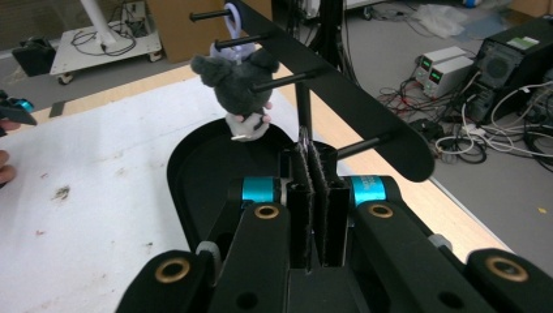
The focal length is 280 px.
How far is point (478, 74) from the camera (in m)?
1.217
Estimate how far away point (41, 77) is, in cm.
185.8
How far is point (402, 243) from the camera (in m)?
0.058
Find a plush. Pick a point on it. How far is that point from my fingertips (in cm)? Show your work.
Where the fingertips would meet: at (298, 172), depth ≈ 11.2 cm
Plush: at (228, 74), depth ≈ 28.4 cm
Forward = object depth - fingertip depth = 28.4 - 11.2 = 17.2 cm
Right of the fingertips ≈ -5.7 cm
Down from the fingertips ≈ -8.8 cm
Total distance = √(forward² + right² + down²) = √(17.2² + (-5.7)² + (-8.8)²) = 20.1 cm
